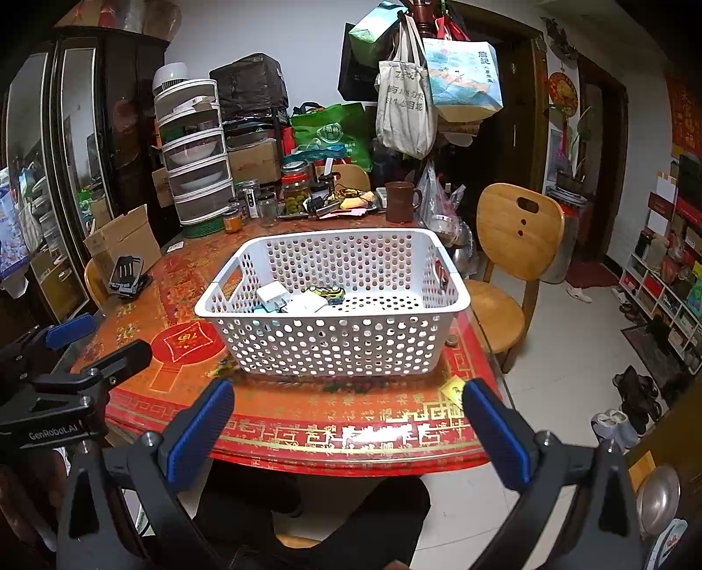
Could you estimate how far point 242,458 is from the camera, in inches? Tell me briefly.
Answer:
The camera is separated from point 242,458 by 10.4 inches.
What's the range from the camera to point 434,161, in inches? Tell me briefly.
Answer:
Looking through the camera, point 434,161 is about 37.7 inches away.
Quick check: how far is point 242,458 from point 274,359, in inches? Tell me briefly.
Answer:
The vector from point 242,458 to point 274,359 has a length of 5.2 inches.
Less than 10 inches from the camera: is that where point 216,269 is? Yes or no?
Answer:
no
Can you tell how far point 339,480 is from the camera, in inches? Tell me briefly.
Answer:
In this image, the depth of point 339,480 is roughly 33.4 inches.
